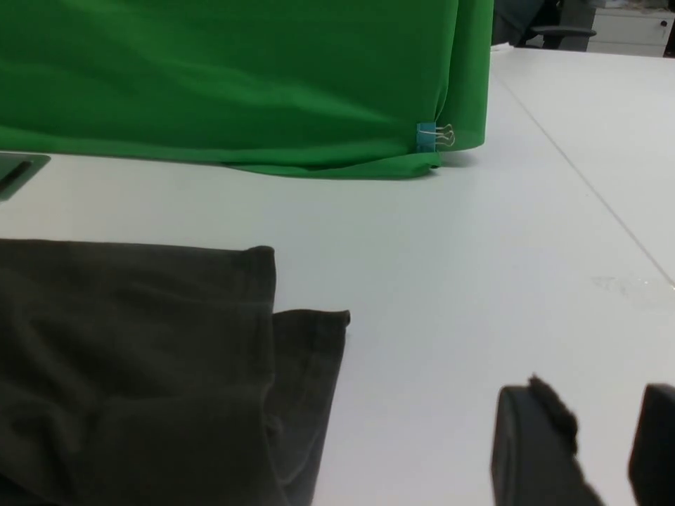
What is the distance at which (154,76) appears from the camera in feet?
2.069

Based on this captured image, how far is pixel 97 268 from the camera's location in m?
0.462

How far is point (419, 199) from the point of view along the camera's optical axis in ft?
1.997

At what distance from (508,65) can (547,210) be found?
632 mm

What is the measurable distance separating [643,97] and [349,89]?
0.592 meters

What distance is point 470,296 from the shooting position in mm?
459

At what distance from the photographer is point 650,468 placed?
0.104m

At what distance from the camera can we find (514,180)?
0.666 m

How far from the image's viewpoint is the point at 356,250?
20.23 inches

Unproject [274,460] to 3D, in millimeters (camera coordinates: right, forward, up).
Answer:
(-29, 299, -97)

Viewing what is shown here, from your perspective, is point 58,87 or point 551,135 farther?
point 551,135

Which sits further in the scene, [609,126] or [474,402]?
[609,126]

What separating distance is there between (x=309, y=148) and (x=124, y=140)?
190mm

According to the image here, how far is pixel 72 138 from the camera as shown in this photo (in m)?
0.665

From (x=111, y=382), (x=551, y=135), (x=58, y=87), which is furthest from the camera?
(x=551, y=135)

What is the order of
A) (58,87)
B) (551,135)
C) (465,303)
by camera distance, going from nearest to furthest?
(465,303)
(58,87)
(551,135)

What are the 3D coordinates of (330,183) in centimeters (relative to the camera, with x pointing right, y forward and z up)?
(-0.7, 63.1, 6.8)

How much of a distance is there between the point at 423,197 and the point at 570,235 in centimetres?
14.0

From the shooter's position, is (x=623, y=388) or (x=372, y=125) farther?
(x=372, y=125)

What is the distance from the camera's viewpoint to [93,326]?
0.390m

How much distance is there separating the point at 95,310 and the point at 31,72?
333mm

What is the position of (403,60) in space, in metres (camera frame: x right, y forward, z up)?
(0.065, 0.630, 0.190)

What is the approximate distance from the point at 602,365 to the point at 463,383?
3.74 inches
